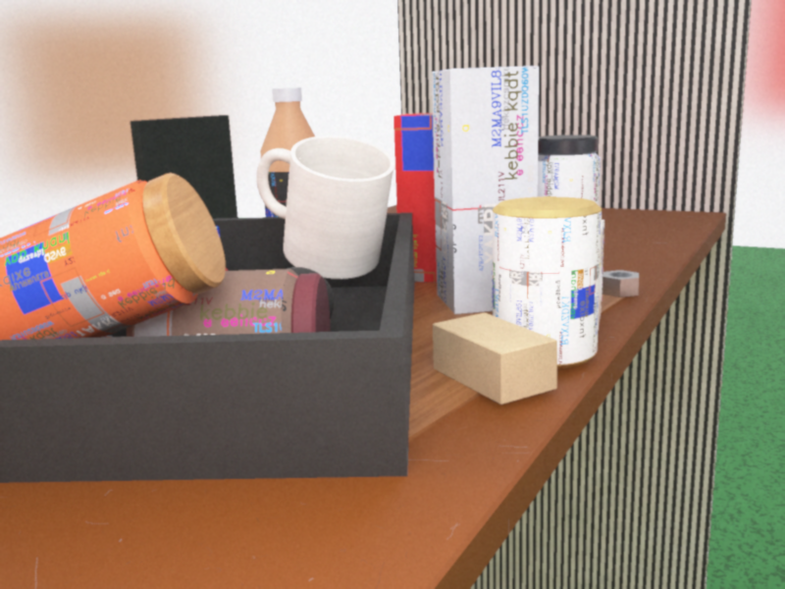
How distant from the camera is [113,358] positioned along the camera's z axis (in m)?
0.380

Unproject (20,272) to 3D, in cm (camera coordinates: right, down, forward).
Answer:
(-19.7, -1.2, 40.3)

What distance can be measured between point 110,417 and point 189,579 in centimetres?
11.1

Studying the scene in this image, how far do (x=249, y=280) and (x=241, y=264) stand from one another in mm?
299

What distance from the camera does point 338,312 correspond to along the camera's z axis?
0.679 m

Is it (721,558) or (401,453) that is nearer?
(401,453)

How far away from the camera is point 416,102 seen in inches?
52.59

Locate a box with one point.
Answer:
[496, 356]

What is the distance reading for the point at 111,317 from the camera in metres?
0.414

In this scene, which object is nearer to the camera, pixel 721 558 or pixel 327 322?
pixel 327 322

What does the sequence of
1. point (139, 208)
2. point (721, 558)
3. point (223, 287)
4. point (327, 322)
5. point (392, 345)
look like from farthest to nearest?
point (721, 558) > point (327, 322) > point (223, 287) > point (139, 208) > point (392, 345)

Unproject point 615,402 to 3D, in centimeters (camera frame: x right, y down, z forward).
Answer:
(37.9, 18.4, 129.0)

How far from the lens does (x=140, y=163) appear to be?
3459 millimetres

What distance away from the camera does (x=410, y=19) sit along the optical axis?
1.303 m

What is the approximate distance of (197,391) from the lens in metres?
0.383

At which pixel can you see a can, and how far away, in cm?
[549, 270], 50.1 cm

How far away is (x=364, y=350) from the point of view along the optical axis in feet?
1.226

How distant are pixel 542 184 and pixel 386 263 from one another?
172 mm

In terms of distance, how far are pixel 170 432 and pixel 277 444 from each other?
2.17 inches
